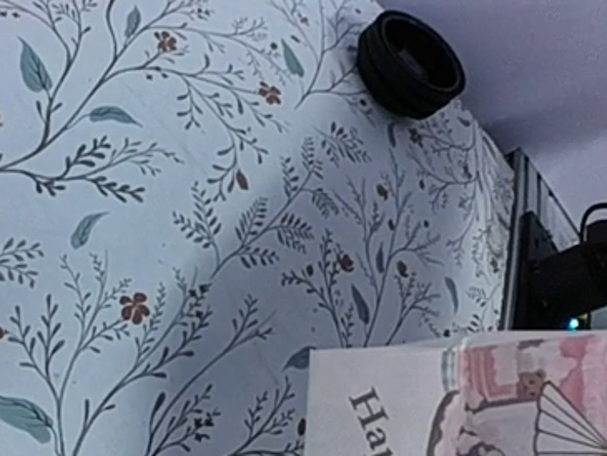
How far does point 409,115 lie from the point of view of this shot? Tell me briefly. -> The depth is 0.449 metres.
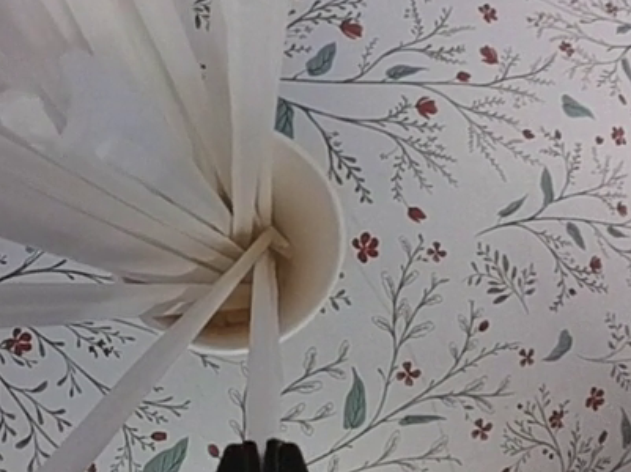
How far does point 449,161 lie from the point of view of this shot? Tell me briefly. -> The depth is 0.340 metres.
